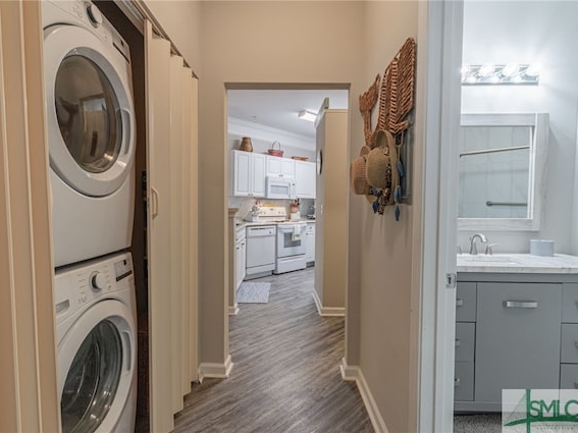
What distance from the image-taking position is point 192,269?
1.85 meters

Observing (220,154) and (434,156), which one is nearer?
(434,156)

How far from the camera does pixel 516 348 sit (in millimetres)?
1650

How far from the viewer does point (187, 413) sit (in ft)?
5.60

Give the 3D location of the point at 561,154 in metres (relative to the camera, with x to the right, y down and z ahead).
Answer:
(1.83, -0.42, 2.07)

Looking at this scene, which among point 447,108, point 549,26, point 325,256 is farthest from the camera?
point 325,256

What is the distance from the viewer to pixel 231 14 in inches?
79.7

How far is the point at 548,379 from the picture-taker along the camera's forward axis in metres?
1.65

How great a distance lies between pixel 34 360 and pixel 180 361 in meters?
1.11

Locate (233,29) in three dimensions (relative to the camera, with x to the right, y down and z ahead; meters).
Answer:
(-0.38, -1.29, 2.03)

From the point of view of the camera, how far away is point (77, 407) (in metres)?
1.09

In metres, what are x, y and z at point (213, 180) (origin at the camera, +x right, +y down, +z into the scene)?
(-0.53, -0.25, 2.05)

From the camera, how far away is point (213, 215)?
207 cm

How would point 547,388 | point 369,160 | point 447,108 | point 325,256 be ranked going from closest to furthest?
1. point 447,108
2. point 369,160
3. point 547,388
4. point 325,256

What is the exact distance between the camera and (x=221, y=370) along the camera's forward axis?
2.08 meters

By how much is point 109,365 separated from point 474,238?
2.23 metres

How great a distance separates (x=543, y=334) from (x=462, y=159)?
1142 millimetres

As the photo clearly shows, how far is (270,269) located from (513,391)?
3.71m

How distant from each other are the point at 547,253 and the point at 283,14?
2.36 m

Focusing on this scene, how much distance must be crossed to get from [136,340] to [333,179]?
97.8 inches

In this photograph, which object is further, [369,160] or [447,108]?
[369,160]

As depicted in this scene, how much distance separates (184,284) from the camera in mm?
1692

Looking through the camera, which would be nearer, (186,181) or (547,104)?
(186,181)
